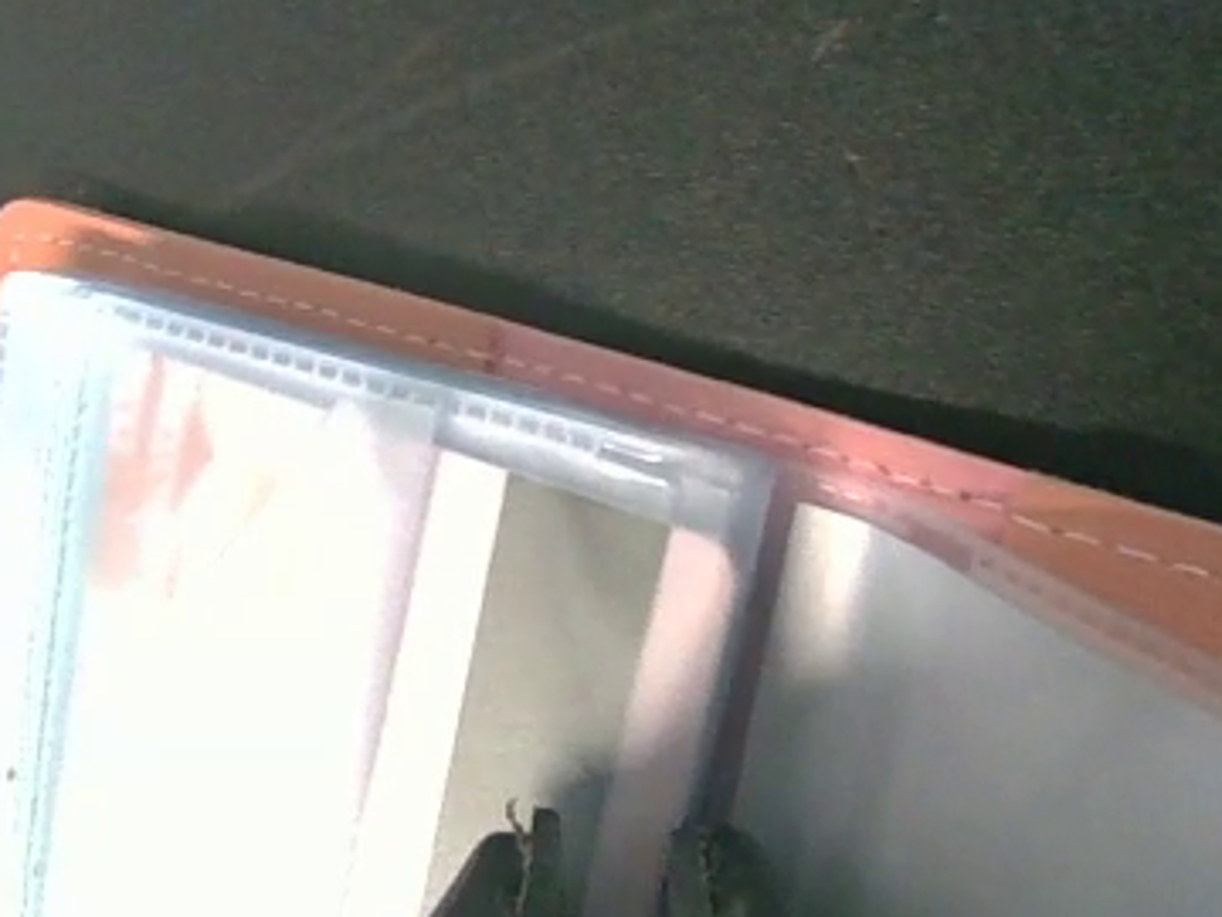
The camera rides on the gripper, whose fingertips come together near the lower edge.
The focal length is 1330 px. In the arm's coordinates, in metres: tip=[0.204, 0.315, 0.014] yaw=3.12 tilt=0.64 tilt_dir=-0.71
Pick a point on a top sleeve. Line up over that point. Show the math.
Top sleeve: at (290, 742)
Going straight down, the gripper lands at: (618, 901)
Gap right in the image ≈ -0.027 m
Gap up in the image ≈ 0.009 m
Image right, in the arm's axes = (cos(yaw), sin(yaw)) = (cos(3.12), sin(3.12)) = (-1.000, 0.022)
Image up, in the arm's axes = (-sin(yaw), cos(yaw)) = (-0.022, -1.000)
Move = gap right × image right + gap up × image up = -0.027 × (-1.000, 0.022) + 0.009 × (-0.022, -1.000) = (0.027, -0.010) m
Target = tip + move = (0.204, 0.315) + (0.027, -0.010) = (0.231, 0.305) m
Distance to move = √(0.027² + (-0.010)²) = 0.029 m
Lined up already (within 0.02 m)? 0.029 ≥ 0.02, so no
